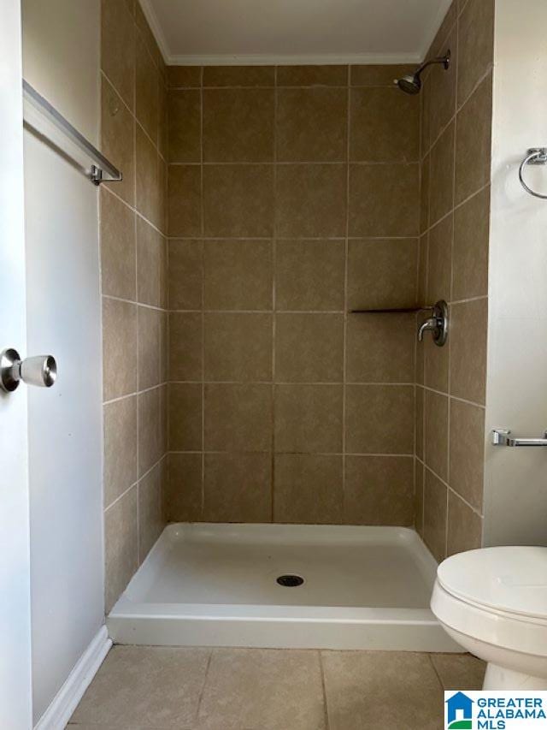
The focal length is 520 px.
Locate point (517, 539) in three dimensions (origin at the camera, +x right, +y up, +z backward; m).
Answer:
(0.73, -0.52, -1.56)

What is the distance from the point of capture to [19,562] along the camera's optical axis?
0.72m

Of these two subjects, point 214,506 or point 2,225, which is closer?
point 2,225

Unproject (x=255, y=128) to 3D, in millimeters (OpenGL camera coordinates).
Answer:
(-81, 1096, -2428)

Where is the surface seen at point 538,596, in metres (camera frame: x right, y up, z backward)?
(0.58, -0.50, -1.14)

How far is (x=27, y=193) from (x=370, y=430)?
1.78m

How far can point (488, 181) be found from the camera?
156 centimetres

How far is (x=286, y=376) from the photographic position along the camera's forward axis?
97.4 inches

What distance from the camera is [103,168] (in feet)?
4.79

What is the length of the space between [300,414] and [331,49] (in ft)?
5.42

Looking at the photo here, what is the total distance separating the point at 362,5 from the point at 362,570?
89.1 inches

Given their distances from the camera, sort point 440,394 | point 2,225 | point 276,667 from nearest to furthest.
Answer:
point 2,225
point 276,667
point 440,394

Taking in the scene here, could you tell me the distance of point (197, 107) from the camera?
2.43 metres

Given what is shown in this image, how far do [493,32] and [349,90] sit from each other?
0.98 meters

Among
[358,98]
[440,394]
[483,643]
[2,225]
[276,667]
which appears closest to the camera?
[2,225]

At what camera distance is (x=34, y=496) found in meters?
1.20

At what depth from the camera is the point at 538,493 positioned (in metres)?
1.56

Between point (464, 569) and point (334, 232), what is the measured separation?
1.62 m

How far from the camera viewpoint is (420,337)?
2.06 metres

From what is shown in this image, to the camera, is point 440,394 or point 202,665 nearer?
point 202,665

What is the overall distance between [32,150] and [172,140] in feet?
4.56

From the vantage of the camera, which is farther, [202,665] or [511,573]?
[202,665]

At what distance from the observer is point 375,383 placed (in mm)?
2457
